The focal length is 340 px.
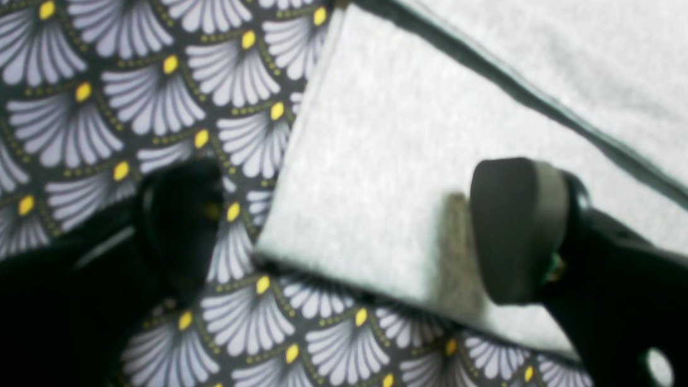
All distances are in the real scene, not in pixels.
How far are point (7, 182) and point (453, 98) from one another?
5.84 inches

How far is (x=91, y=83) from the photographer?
0.352 feet

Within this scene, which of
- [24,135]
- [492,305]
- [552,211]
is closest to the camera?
[552,211]

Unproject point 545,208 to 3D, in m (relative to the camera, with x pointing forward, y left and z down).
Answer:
(0.068, -0.040, 0.003)

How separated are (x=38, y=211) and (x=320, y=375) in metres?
0.10

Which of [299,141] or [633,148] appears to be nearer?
[299,141]

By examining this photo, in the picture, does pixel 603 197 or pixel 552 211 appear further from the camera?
pixel 603 197

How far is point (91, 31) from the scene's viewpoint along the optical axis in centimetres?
10.8

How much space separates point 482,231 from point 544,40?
0.10 metres

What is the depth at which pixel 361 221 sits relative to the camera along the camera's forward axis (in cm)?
12.1

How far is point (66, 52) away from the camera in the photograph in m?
0.11

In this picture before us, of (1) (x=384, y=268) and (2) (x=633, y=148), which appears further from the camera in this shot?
(2) (x=633, y=148)

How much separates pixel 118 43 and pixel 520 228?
0.13m

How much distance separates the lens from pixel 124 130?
109 millimetres

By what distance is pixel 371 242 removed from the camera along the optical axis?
0.395 feet

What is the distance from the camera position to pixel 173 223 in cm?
7.1

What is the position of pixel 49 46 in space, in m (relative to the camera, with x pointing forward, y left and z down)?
(0.105, 0.089, -0.045)

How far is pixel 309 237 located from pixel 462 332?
0.07 meters

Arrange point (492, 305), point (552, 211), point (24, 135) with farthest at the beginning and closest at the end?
point (492, 305) → point (24, 135) → point (552, 211)

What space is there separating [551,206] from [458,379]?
0.294 feet

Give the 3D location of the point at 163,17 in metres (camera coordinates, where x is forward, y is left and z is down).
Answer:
(0.112, 0.058, -0.056)

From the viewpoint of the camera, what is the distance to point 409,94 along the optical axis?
0.419ft

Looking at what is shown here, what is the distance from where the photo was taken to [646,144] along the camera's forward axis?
0.483 feet
